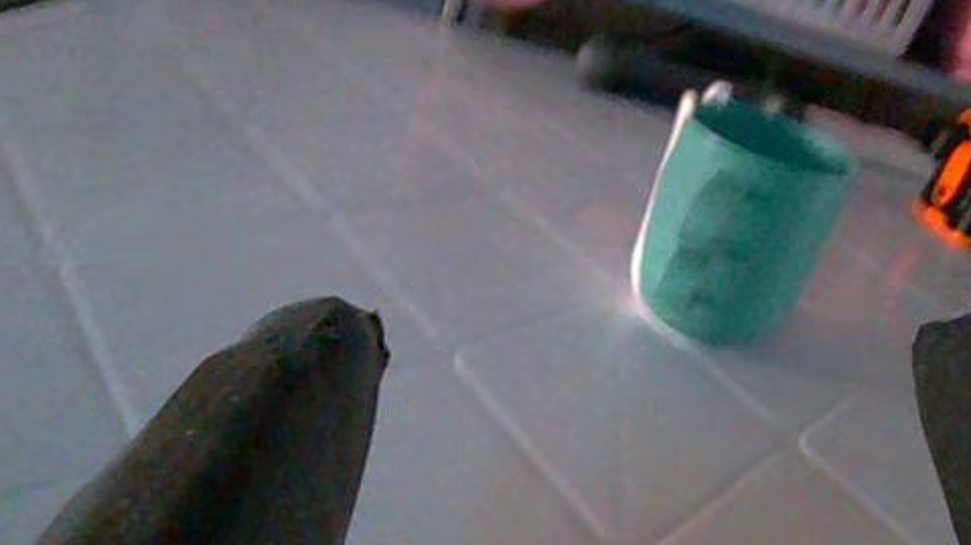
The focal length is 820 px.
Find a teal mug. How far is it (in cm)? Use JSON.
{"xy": [751, 187], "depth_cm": 32.2}
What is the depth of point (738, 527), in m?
0.27
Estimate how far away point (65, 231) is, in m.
0.30
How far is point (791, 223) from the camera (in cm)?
32.9
